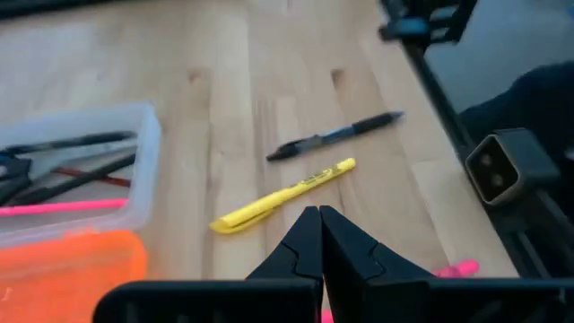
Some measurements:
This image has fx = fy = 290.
> Given the gripper's current pointing direction, how far ahead of the fingertips is the black pen at pixel (296, 147)?
6.9 inches
> Given the gripper's current pointing direction, how far ahead of the fingertips is the scissors at pixel (45, 156)?
7.2 inches
> Is the scissors at pixel (45, 156) leftward or rightward of the gripper?
left
> is it lined up with the black pen at pixel (296, 147) within 0.5 inches or not
Yes or no?
no
